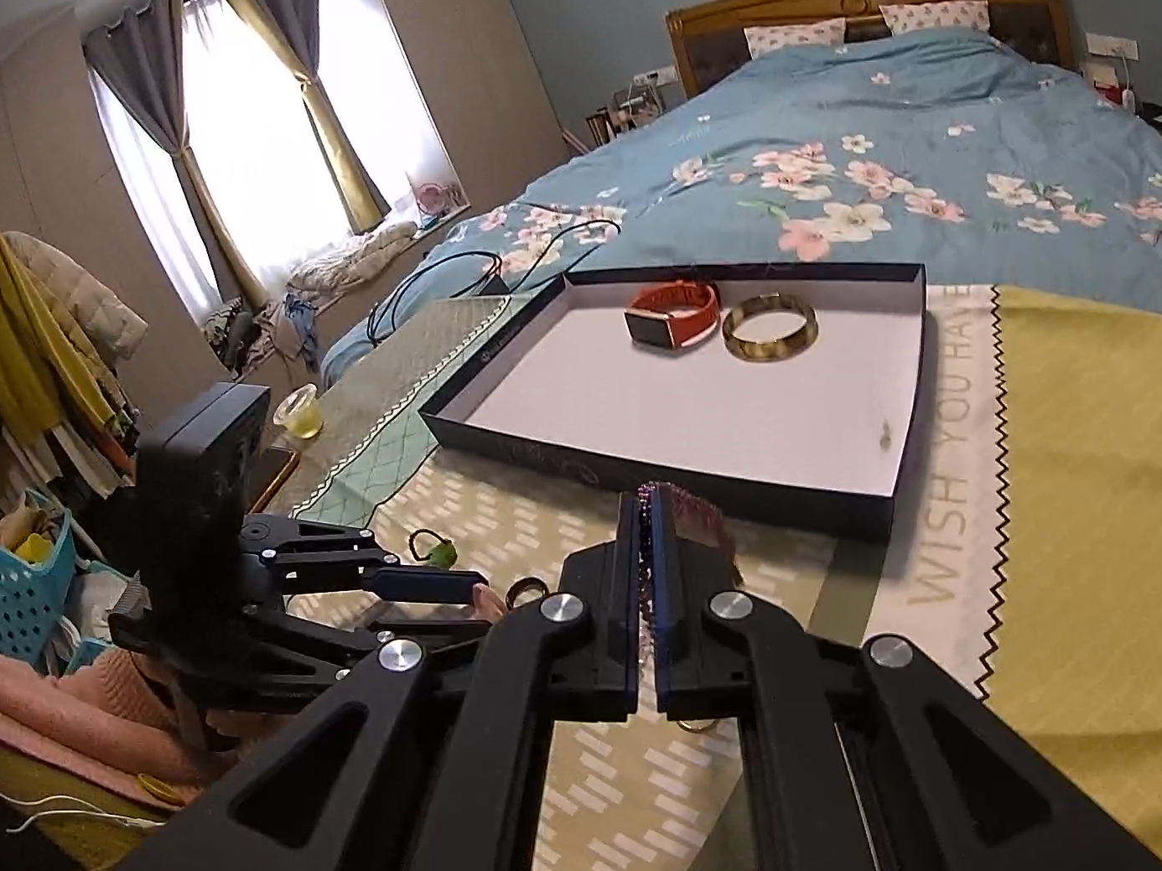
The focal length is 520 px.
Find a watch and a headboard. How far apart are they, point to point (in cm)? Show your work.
Watch: at (652, 324), depth ~ 34.8 cm
Headboard: at (806, 2), depth ~ 165.1 cm
Gap across the image ~ 169.8 cm
Depth gap = 165.1 - 34.8 = 130.3 cm
Distance = sqrt(gap across the image**2 + depth gap**2) = sqrt(169.8**2 + 130.3**2) = 214.0 cm
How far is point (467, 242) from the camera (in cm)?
111.3
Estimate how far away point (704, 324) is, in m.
0.35
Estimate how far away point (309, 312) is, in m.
1.88
